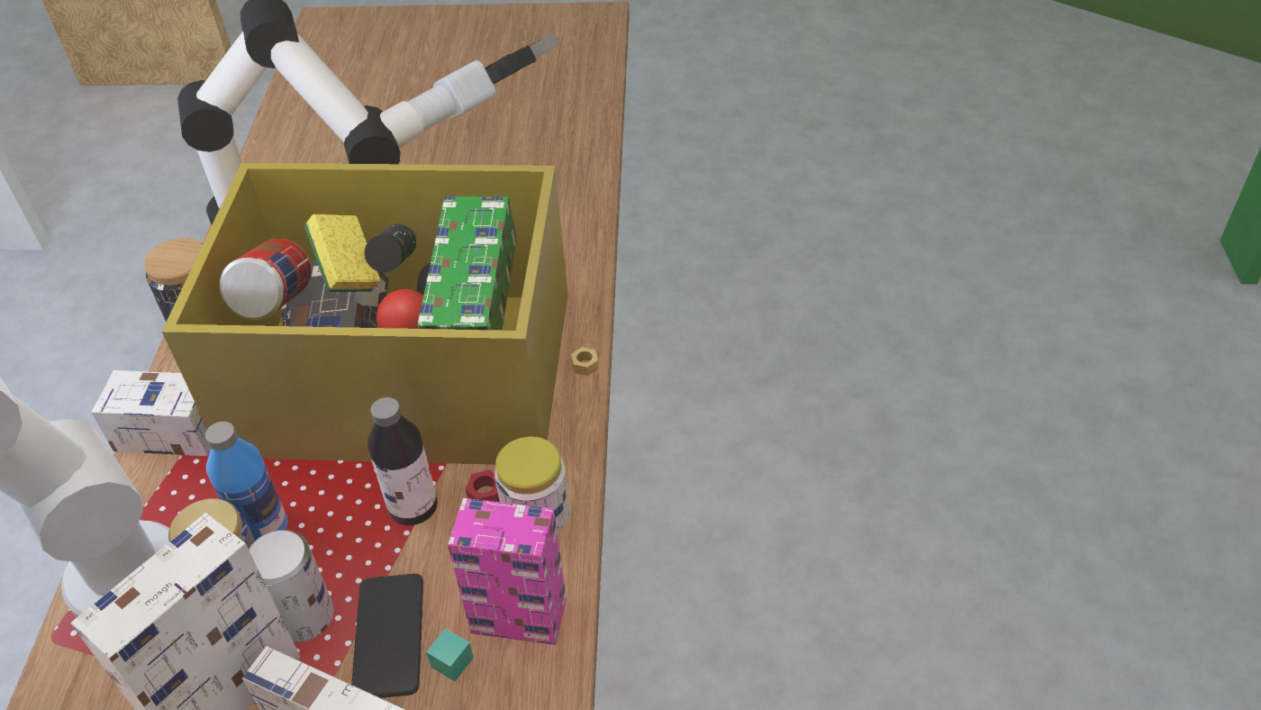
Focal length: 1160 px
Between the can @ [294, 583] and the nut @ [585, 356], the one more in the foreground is the can.
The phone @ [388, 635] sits 124 cm from the camera.
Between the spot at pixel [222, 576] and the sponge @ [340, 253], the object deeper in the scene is the sponge @ [340, 253].
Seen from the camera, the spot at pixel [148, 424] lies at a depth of 139 cm.
